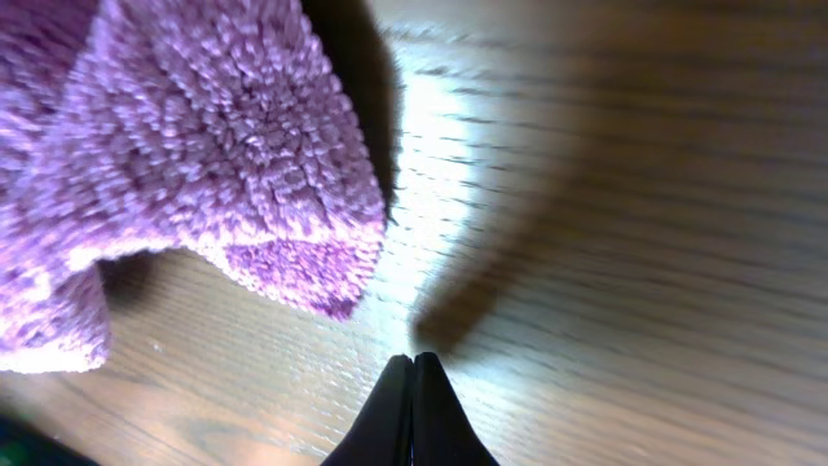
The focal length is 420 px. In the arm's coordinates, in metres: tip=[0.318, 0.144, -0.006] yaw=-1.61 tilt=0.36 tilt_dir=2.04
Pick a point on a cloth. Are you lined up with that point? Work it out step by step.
Cloth: at (183, 144)
Going straight down, the gripper lands at: (418, 361)
Offset right in the picture ≈ -0.034 m
Offset up in the picture ≈ 0.057 m
Picture right, in the arm's axes = (cos(yaw), sin(yaw)) = (cos(-1.61), sin(-1.61)) = (-0.039, -0.999)
Picture up, in the arm's axes = (-sin(yaw), cos(yaw)) = (0.999, -0.039)
Move = offset right * picture right + offset up * picture up = -0.034 * (-0.039, -0.999) + 0.057 * (0.999, -0.039) = (0.058, 0.032) m
New position = tip + move = (0.318, 0.144) + (0.058, 0.032) = (0.376, 0.176) m
Length of the move = sqrt(0.058^2 + 0.032^2) = 0.066 m
Lined up (within 0.02 m)? 0.066 >= 0.02, so no
